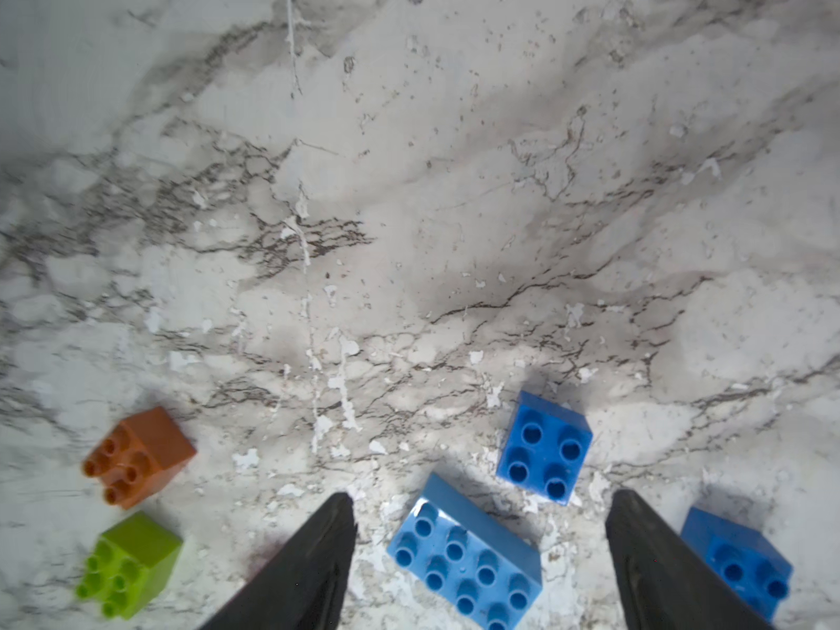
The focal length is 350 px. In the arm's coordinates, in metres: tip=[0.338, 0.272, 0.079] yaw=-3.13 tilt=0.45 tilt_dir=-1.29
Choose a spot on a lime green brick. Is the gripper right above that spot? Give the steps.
Lime green brick: pixel (127, 564)
Going straight down, the gripper lands at: (495, 423)
Error right in the picture ≈ -0.180 m
Error up in the picture ≈ -0.068 m
Picture right, in the arm's axes = (cos(yaw), sin(yaw)) = (cos(-3.13), sin(-3.13)) = (-1.000, -0.012)
Picture up, in the arm's axes = (-sin(yaw), cos(yaw)) = (0.012, -1.000)
Move = error right × picture right + error up × picture up = -0.180 × (-1.000, -0.012) + (-0.068) × (0.012, -1.000) = (0.179, 0.070) m
Target = tip + move = (0.338, 0.272) + (0.179, 0.070) = (0.517, 0.342) m
Length of the move = √(0.179² + 0.070²) = 0.192 m
Lined up (within 0.02 m)? 0.192 ≥ 0.02, so no
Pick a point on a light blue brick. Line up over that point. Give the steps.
Light blue brick: pixel (466, 557)
Going straight down, the gripper lands at: (495, 423)
Error right in the picture ≈ -0.011 m
Error up in the picture ≈ -0.048 m
Picture right, in the arm's axes = (cos(yaw), sin(yaw)) = (cos(-3.13), sin(-3.13)) = (-1.000, -0.012)
Picture up, in the arm's axes = (-sin(yaw), cos(yaw)) = (0.012, -1.000)
Move = error right × picture right + error up × picture up = -0.011 × (-1.000, -0.012) + (-0.048) × (0.012, -1.000) = (0.010, 0.048) m
Target = tip + move = (0.338, 0.272) + (0.010, 0.048) = (0.348, 0.320) m
Length of the move = √(0.010² + 0.048²) = 0.049 m
Lined up before moving (within 0.02 m)? 0.049 ≥ 0.02, so no
